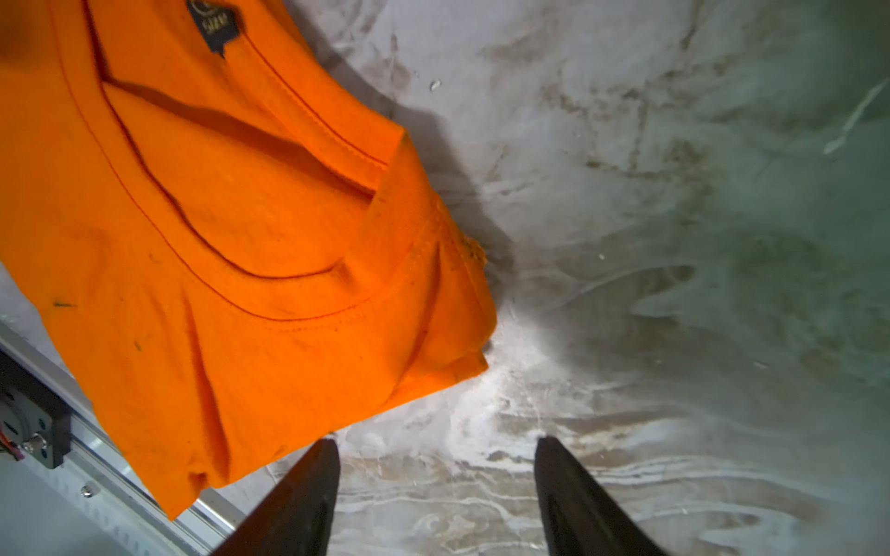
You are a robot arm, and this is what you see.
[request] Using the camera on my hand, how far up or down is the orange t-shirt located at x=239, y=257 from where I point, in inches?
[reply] 1.5 inches up
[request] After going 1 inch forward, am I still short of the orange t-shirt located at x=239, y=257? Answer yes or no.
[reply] Yes
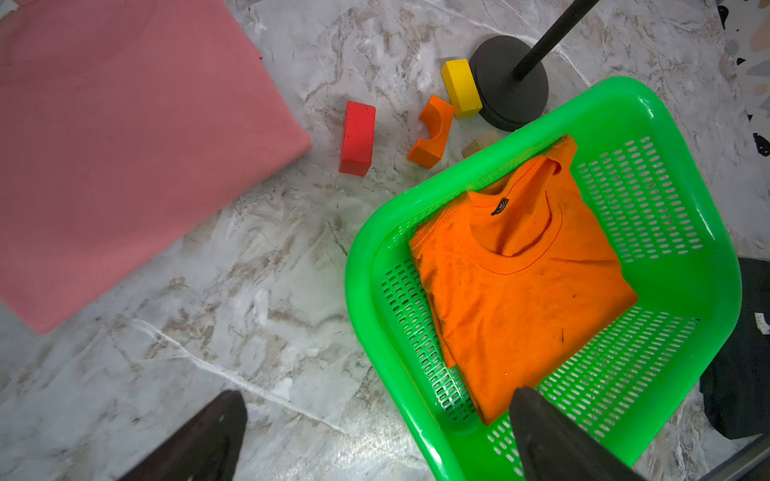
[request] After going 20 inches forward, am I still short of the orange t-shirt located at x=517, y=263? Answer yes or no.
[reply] No
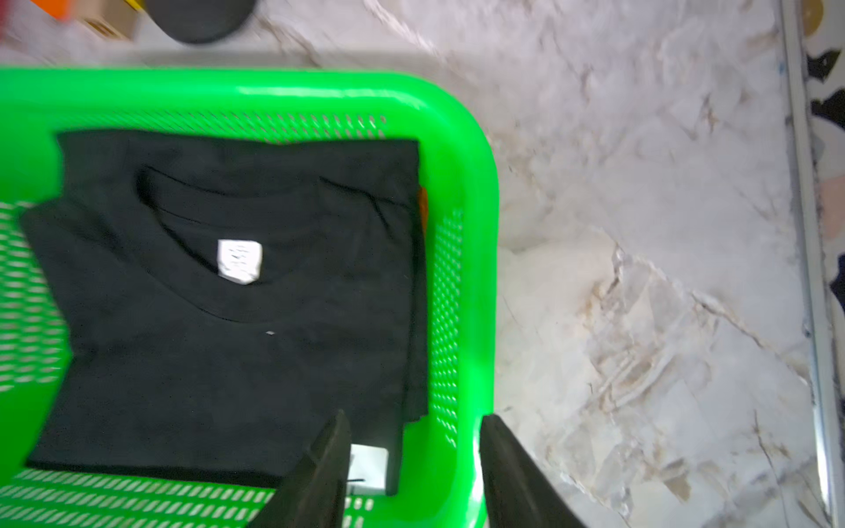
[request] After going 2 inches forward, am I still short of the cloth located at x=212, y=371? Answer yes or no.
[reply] Yes
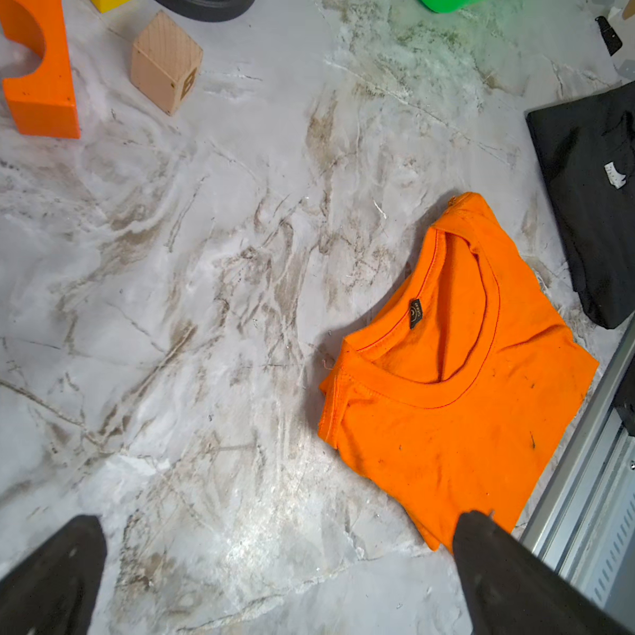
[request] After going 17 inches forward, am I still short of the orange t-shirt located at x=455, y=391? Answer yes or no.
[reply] No
